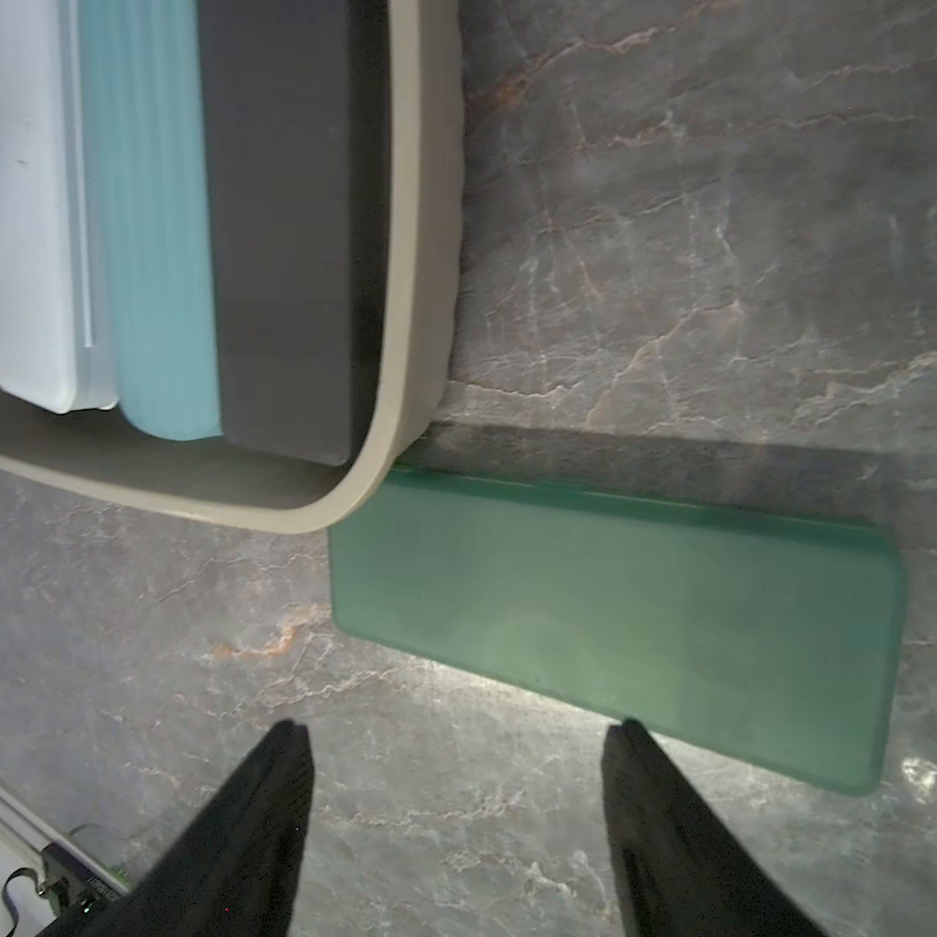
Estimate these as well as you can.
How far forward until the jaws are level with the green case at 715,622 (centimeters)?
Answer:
5.5 cm.
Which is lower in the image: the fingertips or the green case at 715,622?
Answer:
The fingertips.
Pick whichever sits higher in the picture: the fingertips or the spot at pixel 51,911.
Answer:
The fingertips.
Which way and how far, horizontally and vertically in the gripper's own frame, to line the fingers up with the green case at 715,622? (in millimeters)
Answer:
77 mm to the right / 20 mm down.
